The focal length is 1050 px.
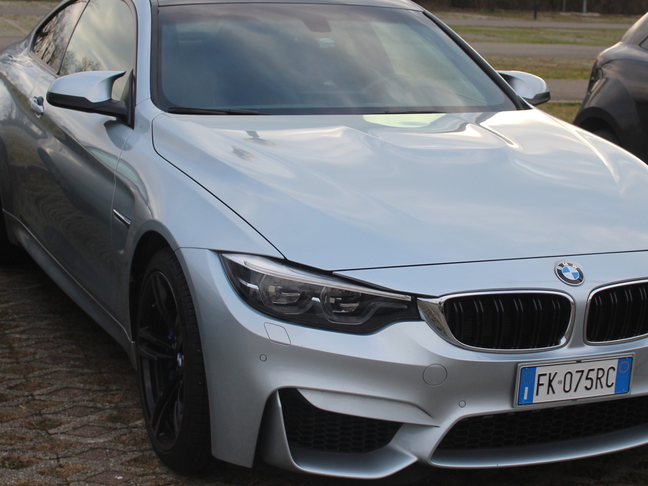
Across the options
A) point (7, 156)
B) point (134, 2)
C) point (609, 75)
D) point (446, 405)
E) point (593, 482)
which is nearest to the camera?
point (446, 405)

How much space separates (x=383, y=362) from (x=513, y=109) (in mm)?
1963

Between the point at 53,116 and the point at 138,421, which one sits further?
the point at 53,116

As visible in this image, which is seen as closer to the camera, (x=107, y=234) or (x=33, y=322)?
(x=107, y=234)

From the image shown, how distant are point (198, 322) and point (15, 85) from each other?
2873mm

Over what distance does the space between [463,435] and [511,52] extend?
65.0ft

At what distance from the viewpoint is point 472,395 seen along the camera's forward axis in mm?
2929

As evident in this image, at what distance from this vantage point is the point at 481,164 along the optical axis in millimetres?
3613

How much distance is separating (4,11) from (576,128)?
28811 millimetres

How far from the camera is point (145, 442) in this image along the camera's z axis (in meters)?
3.81

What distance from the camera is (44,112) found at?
4.89m

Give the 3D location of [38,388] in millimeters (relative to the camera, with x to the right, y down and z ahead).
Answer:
(-1144, 582, 4326)

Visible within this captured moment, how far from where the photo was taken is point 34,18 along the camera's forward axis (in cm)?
2739

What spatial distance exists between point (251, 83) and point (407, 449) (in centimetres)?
180

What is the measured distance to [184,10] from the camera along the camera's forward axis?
177 inches

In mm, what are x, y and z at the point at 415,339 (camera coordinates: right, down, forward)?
(254, 267, 2901)

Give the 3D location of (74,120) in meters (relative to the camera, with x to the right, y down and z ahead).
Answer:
(-1.05, -0.52, 4.50)

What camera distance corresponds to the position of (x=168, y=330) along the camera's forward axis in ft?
11.4

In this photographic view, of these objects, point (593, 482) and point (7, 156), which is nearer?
point (593, 482)

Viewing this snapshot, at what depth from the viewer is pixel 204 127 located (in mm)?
3831

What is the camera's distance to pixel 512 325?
2.96 m

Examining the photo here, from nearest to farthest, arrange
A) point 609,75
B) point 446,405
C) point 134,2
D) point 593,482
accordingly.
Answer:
point 446,405 → point 593,482 → point 134,2 → point 609,75

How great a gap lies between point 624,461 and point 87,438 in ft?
6.25
